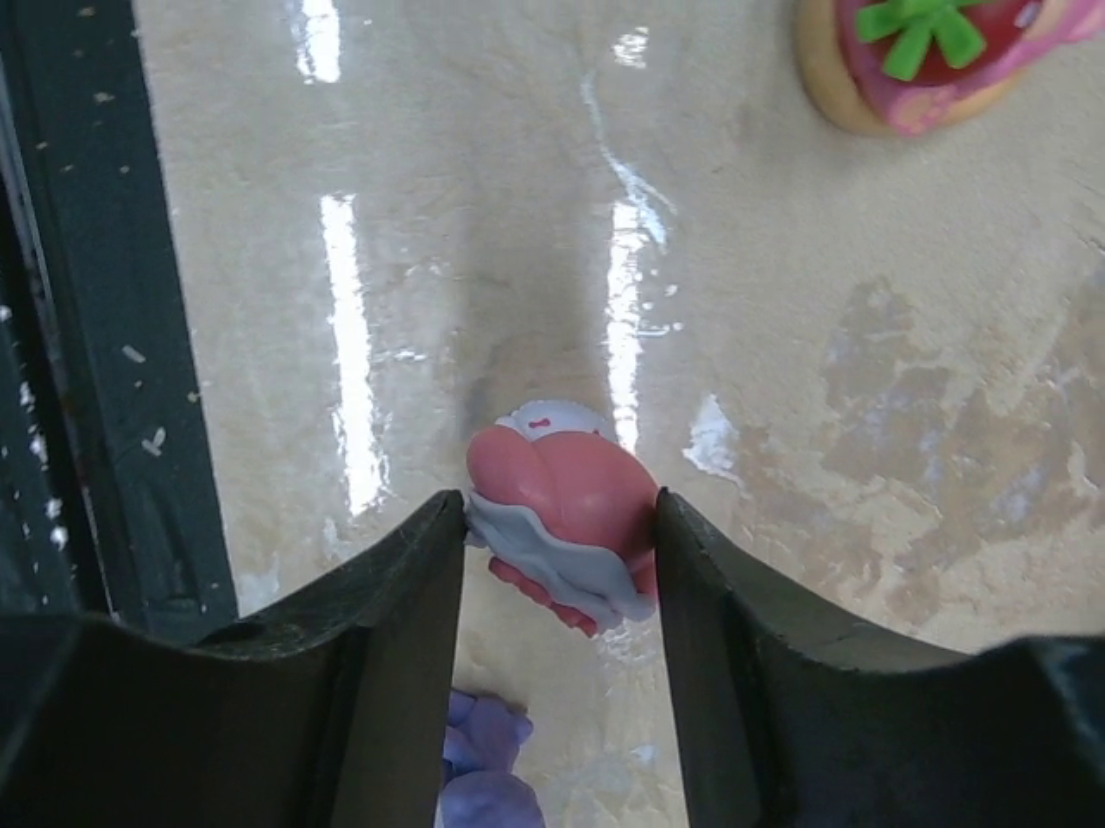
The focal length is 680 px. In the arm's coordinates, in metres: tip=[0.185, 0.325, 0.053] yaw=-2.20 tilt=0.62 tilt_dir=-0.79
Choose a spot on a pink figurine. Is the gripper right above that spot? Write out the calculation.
Pink figurine: pixel (561, 501)
Going straight down, the gripper lands at: (559, 506)
Gap right in the image: about -0.001 m
Gap up in the image: about 0.005 m
Image right, in the arm's axes = (cos(yaw), sin(yaw)) = (cos(-2.20), sin(-2.20)) = (-0.589, -0.808)
Image up, in the arm's axes = (-sin(yaw), cos(yaw)) = (0.808, -0.589)
Move = gap right * image right + gap up * image up = -0.001 * (-0.589, -0.808) + 0.005 * (0.808, -0.589) = (0.005, -0.002) m
Goal = tip + move = (0.185, 0.325) + (0.005, -0.002) = (0.190, 0.323) m
Distance to move = sqrt(0.005^2 + (-0.002)^2) = 0.005 m
Lined up (within 0.02 m)? 0.005 < 0.02, so yes
